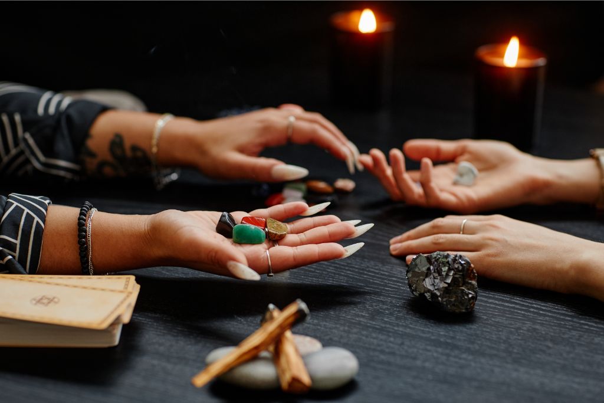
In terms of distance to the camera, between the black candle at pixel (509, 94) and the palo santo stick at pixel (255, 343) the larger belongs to the black candle.
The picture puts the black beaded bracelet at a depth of 79cm.
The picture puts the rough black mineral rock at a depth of 75cm.
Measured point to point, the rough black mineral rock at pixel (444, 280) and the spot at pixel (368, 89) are 51cm apart.
